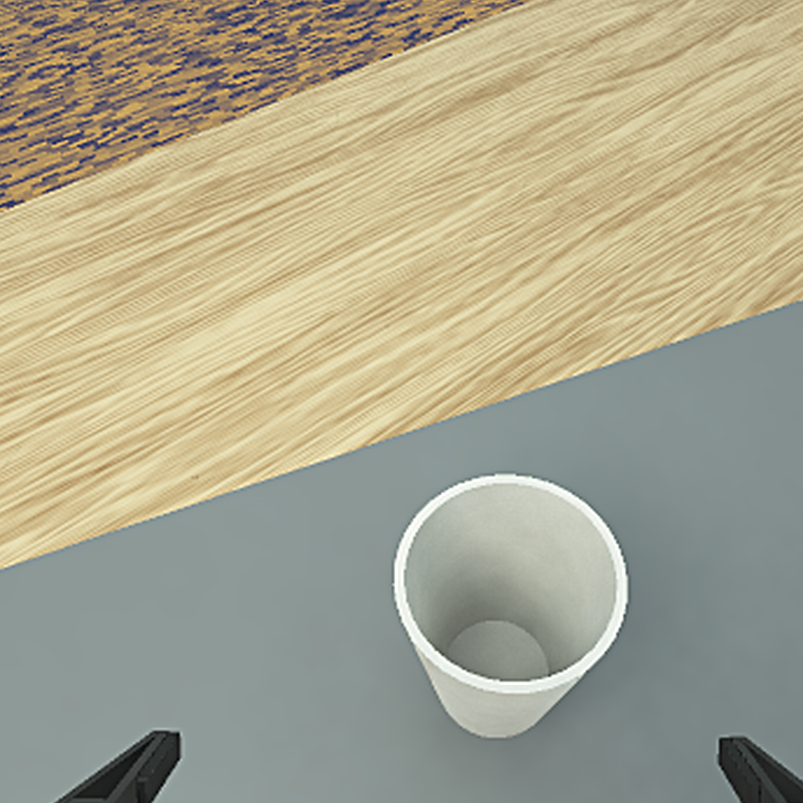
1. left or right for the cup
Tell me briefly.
right
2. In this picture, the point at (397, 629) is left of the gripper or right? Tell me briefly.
Left, as far as I can tell.
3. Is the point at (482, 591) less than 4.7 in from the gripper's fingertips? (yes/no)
No
